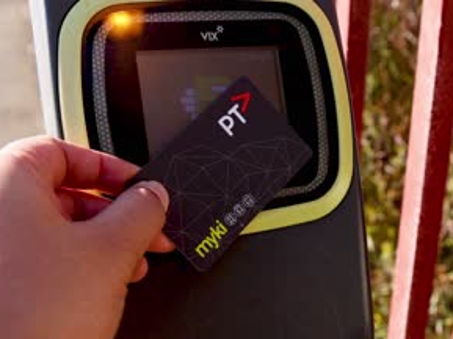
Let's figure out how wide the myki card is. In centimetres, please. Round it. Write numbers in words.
Six centimetres
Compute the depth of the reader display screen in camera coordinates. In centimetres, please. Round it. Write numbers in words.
Sixty-four centimetres
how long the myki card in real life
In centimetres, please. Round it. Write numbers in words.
Nine centimetres
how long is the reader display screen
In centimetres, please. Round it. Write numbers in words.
Eight centimetres
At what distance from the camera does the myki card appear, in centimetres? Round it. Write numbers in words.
Sixty-three centimetres
